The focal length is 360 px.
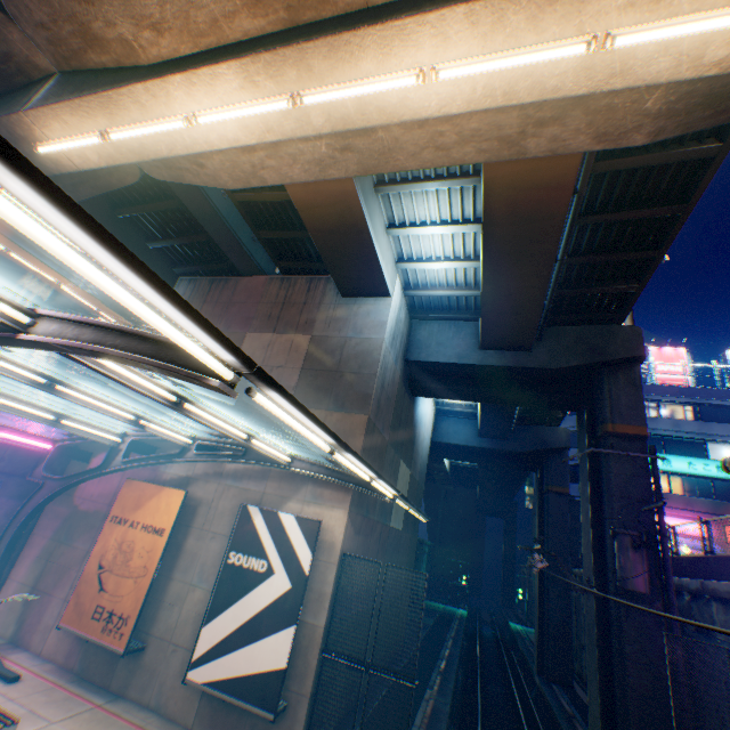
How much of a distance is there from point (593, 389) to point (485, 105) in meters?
13.1

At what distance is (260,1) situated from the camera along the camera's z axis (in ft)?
20.1

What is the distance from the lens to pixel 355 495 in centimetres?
1155

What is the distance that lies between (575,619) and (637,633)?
17.3 meters

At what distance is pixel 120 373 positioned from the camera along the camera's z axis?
5484 mm

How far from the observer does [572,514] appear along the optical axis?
3019 centimetres

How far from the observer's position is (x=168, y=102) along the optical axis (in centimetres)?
738

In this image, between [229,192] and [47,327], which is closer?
[47,327]

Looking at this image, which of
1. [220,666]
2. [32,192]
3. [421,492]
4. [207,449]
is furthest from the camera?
[421,492]

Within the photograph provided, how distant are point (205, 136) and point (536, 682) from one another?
30.6m

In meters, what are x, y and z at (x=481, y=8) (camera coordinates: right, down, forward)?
(1.66, -5.06, 5.18)

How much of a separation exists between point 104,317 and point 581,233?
24.9 m

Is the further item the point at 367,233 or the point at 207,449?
the point at 207,449

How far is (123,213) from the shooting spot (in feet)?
49.2

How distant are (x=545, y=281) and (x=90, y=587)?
17.1m

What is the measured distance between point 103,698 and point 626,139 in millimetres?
18256

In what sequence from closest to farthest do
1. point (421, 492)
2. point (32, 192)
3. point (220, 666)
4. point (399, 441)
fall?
1. point (32, 192)
2. point (220, 666)
3. point (399, 441)
4. point (421, 492)

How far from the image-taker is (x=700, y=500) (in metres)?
26.8

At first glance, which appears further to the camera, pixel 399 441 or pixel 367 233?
pixel 399 441

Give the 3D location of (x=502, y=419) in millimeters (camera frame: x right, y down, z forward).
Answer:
(8932, 3521, 23719)

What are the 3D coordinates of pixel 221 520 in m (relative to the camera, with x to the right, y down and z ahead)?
(-4.68, 5.09, 11.93)

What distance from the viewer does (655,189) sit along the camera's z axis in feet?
33.7

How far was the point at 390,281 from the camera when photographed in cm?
1398
